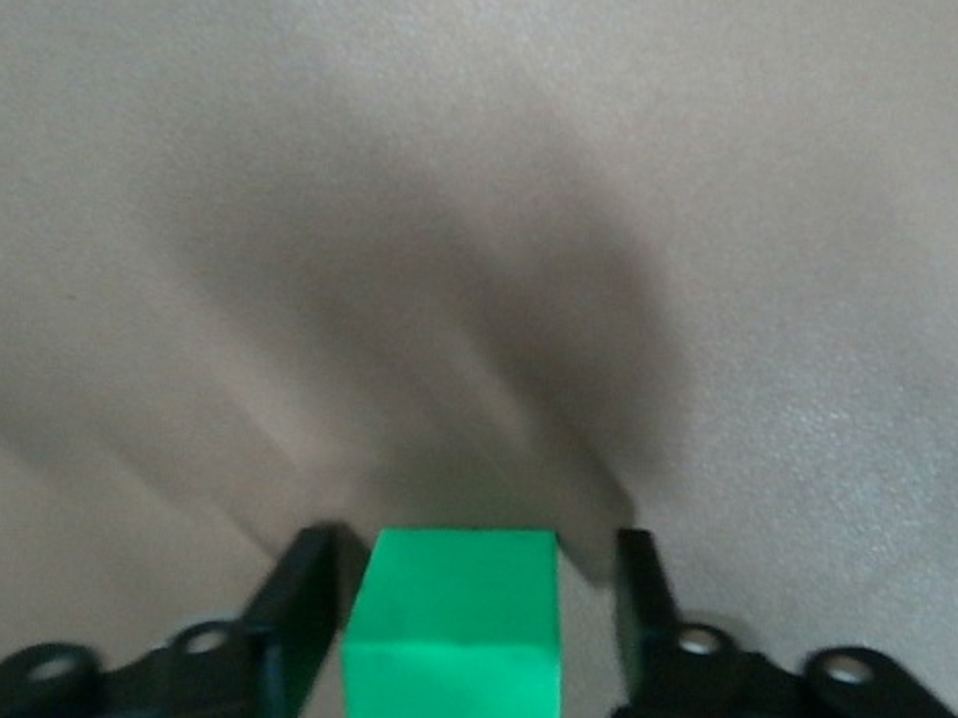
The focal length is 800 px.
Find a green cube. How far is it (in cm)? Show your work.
Location: (454, 653)
Opposite edges: (341, 657), (561, 657)
Size in pixels = 561 - 341 = 220 px
Actual size ~ 3.3 cm
Depth = focal length * actual size / size in pixels = 800 * 3.3 / 220 = 12.0 cm
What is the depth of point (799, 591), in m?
0.149
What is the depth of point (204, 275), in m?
0.134
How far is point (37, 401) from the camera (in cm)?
14.2
